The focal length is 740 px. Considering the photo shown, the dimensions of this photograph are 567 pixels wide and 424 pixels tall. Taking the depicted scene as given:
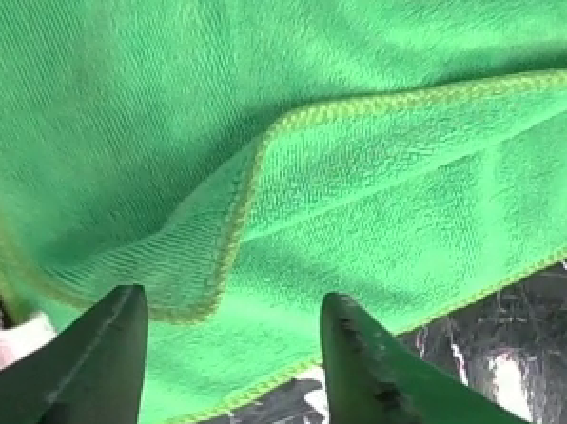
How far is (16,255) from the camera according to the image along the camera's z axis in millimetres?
208

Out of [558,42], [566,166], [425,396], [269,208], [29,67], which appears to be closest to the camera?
[425,396]

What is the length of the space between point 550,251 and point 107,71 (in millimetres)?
166

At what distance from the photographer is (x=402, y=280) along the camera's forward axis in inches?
9.83

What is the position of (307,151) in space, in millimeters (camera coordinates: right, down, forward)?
(7, -18, 221)

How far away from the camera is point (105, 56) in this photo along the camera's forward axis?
19.9 centimetres

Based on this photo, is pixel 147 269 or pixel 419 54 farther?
pixel 419 54

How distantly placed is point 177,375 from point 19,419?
0.510 feet

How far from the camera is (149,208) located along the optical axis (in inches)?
8.29

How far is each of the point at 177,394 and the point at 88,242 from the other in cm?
6.1

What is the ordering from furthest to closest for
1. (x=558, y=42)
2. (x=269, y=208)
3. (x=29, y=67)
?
(x=558, y=42) → (x=269, y=208) → (x=29, y=67)

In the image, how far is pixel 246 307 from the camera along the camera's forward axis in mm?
230

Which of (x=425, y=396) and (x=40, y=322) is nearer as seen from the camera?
(x=425, y=396)

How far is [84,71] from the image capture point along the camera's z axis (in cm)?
19.9

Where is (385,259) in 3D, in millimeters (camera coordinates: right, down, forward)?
(33, 16, 244)

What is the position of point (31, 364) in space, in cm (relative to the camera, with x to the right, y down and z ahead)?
(-3.4, 2.1, 9.9)

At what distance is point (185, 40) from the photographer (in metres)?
0.202

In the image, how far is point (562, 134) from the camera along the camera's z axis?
256 millimetres

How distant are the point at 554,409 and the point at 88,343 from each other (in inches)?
9.51

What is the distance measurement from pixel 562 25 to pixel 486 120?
39mm

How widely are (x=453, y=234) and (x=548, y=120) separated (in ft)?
0.163

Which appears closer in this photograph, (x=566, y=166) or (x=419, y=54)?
(x=419, y=54)

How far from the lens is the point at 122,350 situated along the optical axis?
0.127m
